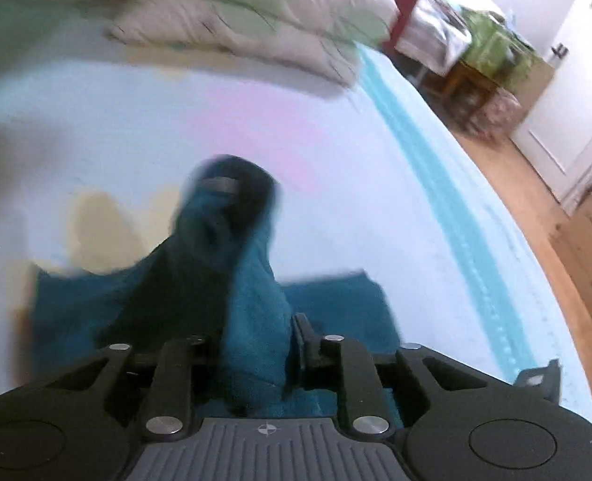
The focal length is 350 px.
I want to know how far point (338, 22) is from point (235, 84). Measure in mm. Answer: 266mm.
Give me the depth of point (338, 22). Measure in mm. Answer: 628mm.
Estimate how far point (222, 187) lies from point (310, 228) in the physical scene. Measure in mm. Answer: 264mm.
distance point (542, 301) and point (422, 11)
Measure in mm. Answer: 1459mm.
